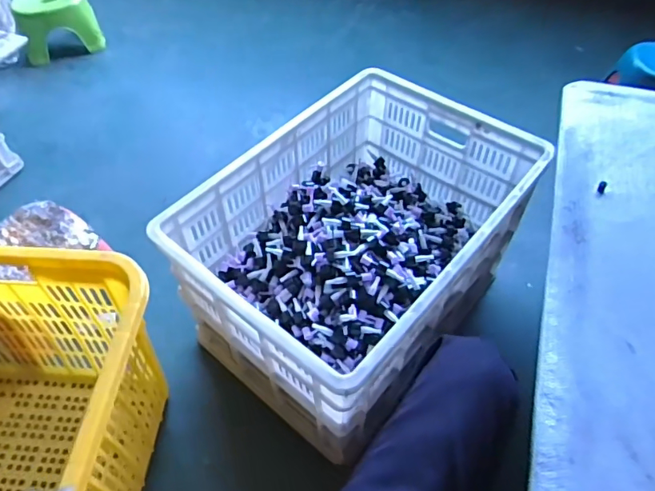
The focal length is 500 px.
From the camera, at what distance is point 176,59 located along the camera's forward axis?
2.151 m

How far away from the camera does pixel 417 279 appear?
1.023 m

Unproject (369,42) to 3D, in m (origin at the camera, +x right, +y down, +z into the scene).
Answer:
(0.182, -0.896, 2.199)

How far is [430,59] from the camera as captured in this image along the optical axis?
2056 millimetres

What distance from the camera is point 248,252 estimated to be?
1117 mm

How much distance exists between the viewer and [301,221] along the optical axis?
113.7cm

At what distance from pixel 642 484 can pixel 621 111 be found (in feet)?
2.897

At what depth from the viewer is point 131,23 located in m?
2.342

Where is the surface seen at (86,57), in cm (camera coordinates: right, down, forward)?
(-104.1, -81.0, 210.2)

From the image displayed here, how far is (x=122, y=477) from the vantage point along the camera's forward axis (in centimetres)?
83.1

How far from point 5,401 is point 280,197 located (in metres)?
0.780

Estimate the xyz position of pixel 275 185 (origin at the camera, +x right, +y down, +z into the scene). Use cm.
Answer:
(-12.2, -14.0, 114.7)

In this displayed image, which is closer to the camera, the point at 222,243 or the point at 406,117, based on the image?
the point at 222,243

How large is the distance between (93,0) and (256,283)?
7.123ft

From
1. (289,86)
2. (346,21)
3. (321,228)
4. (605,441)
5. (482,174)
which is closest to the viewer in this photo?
(605,441)

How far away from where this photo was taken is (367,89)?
125.6 cm

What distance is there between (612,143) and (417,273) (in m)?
0.510

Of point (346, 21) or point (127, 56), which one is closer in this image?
point (127, 56)

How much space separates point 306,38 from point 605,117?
4.960 ft

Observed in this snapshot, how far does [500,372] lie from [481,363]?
0.077 ft

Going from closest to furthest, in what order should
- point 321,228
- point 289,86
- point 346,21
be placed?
point 321,228 → point 289,86 → point 346,21

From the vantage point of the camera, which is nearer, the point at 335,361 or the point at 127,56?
the point at 335,361

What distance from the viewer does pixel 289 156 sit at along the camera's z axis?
1131 millimetres
